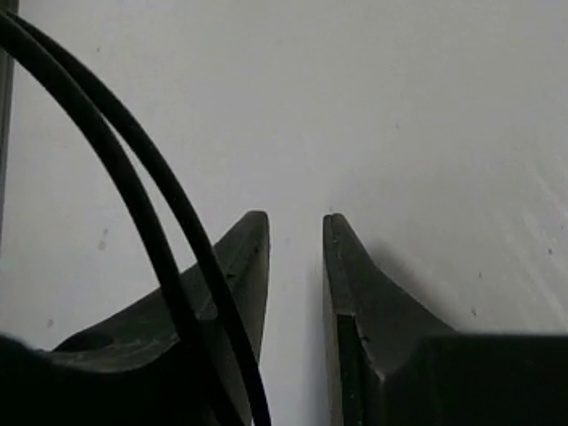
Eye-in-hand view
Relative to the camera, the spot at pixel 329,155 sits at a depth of 0.173 meters.
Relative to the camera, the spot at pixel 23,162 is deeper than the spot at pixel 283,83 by 0.140 meters.
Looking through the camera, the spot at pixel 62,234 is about 0.276 meters away.
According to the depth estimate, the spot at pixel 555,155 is 0.126 meters from the camera.
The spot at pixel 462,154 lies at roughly 0.142 meters from the camera.
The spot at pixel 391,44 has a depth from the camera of 0.170 meters.
